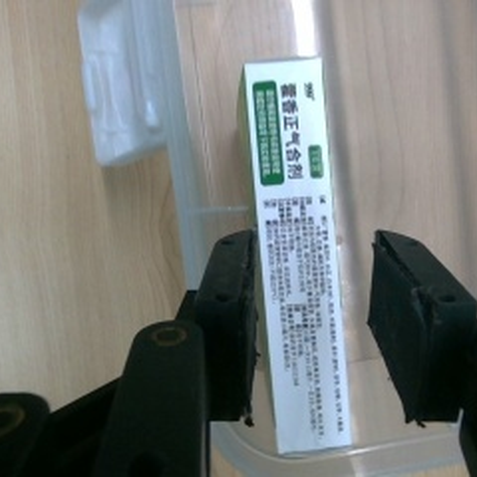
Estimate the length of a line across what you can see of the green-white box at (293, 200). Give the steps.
Real span ≈ 13.8 cm
Edges: (282, 61), (313, 449)
Span in pixels = √((313 − 282)² + (449 − 61)²) = 389 px
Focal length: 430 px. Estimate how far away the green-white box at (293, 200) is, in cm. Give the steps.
Depth = focal length × real span ÷ span in pixels = 430 × 13.8 ÷ 389 = 15.3 cm
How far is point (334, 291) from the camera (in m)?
0.155
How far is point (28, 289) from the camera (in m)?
0.234
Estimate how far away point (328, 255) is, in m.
0.155
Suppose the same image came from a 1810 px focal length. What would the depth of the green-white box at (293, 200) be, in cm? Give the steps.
Depth = focal length × real span ÷ span in pixels = 1810 × 13.8 ÷ 389 = 64.2 cm
